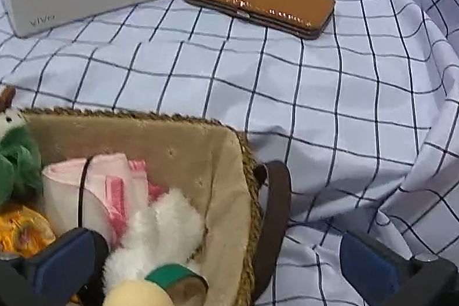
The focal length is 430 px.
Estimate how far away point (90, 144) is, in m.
0.319
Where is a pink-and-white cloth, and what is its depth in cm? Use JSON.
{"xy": [93, 186], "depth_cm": 28.1}
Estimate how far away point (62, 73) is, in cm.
33.4
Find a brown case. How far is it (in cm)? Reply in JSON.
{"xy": [259, 2], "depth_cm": 41.8}
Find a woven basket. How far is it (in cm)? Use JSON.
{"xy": [123, 120], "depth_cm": 31.5}
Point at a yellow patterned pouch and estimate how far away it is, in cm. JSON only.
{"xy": [6, 224], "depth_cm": 25.6}
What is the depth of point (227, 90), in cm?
33.8
